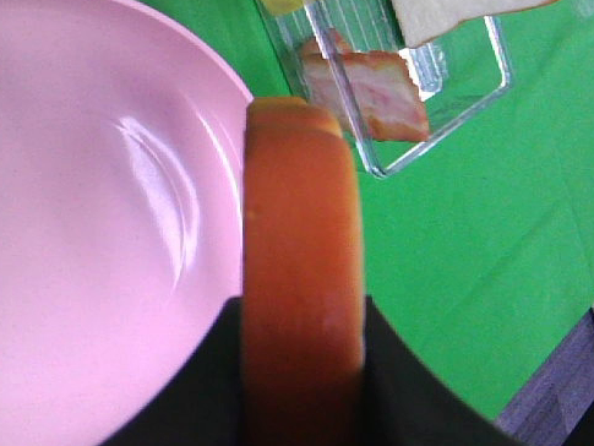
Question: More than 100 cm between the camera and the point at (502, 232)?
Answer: No.

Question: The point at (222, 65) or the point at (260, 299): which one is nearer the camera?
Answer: point at (260, 299)

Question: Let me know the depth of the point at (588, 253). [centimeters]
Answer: 53.6

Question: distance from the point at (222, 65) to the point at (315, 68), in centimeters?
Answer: 6.1

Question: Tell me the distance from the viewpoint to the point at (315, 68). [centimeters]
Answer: 30.6

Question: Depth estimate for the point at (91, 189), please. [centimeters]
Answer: 25.6

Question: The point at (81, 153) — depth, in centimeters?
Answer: 25.3

